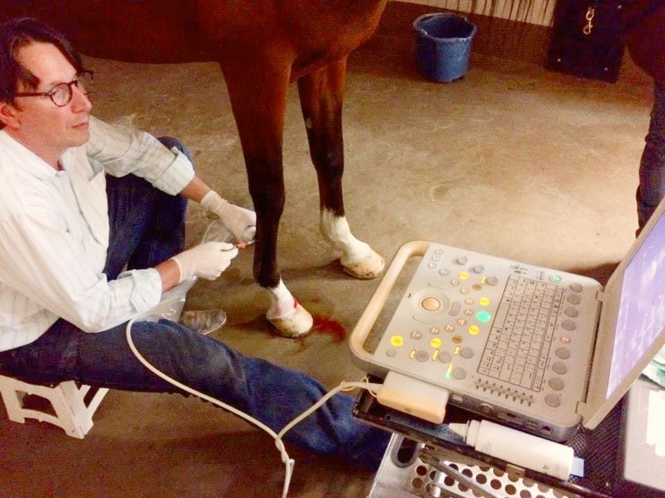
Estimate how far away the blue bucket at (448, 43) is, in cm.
234.4
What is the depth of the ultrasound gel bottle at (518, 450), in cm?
64.6
